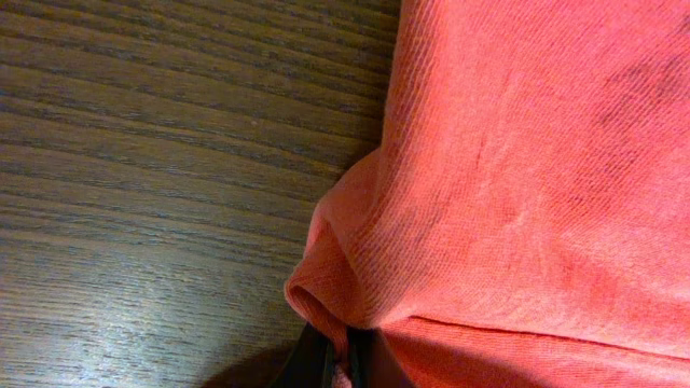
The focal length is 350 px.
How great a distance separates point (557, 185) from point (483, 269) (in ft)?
0.099

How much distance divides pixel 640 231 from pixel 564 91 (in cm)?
4.8

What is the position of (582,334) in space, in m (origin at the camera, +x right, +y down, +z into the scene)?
(0.074, 0.044, 0.108)

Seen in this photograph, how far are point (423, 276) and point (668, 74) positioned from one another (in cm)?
8.0

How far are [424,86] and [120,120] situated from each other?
0.072 metres

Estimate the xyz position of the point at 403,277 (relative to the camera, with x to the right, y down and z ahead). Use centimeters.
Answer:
(1.5, 2.1, 9.0)

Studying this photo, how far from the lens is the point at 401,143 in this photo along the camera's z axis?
0.269 feet

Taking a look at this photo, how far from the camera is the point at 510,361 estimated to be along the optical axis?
4.26 inches

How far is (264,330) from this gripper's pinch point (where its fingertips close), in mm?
24

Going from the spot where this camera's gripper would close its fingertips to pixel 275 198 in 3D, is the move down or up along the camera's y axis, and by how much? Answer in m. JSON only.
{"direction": "up", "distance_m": 0.033}

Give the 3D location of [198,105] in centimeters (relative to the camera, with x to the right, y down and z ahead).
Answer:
(-3.5, -2.1, 8.3)

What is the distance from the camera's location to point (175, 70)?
8.0cm

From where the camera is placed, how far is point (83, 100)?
0.265 feet

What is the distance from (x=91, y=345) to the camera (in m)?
0.099

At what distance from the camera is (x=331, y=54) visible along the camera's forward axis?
81mm

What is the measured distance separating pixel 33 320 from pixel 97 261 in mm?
27

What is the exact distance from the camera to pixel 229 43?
7.9 centimetres

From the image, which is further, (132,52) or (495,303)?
(495,303)

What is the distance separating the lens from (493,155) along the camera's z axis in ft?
0.294

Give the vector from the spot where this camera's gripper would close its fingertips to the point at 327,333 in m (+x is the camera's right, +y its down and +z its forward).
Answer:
(-0.003, -0.005, -0.022)

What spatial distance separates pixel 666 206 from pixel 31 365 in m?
0.186

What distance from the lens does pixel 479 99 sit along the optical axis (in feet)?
0.281

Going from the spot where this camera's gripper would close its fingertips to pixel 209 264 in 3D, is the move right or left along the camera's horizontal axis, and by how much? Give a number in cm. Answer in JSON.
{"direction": "left", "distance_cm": 3.6}
